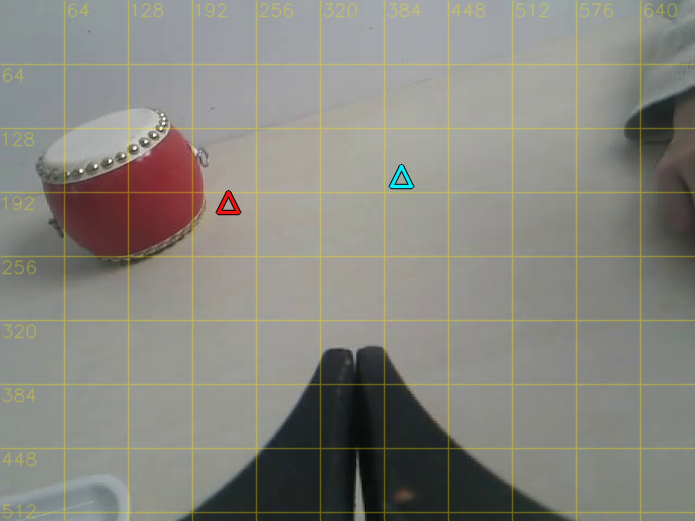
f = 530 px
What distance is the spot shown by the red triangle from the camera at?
545 millimeters
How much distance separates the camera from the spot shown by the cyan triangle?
502 millimeters
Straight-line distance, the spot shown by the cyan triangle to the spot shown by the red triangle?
178 millimeters
